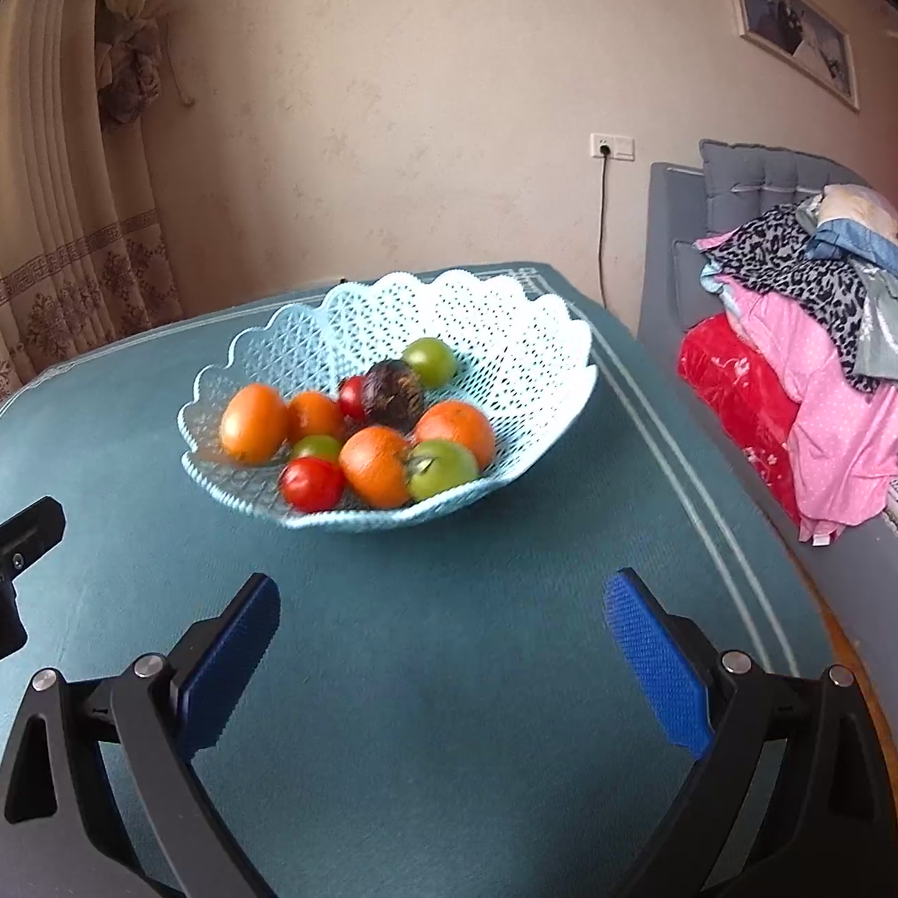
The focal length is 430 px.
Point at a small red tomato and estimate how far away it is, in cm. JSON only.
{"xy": [351, 396], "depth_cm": 23.2}
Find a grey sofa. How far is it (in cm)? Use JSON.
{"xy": [674, 207], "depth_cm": 115.9}
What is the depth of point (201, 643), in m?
0.07
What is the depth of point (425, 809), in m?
0.10
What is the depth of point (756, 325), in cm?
96.1
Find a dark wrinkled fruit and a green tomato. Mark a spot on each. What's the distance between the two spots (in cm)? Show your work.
Dark wrinkled fruit: pixel (392, 393), depth: about 21.8 cm
Green tomato: pixel (441, 468), depth: about 16.1 cm
Difference in the image plane: about 4.5 cm
Depth difference = 21.8 - 16.1 = 5.7 cm
Total distance = sqrt(difference in the image plane^2 + depth difference^2) = sqrt(4.5^2 + 5.7^2) = 7.3 cm
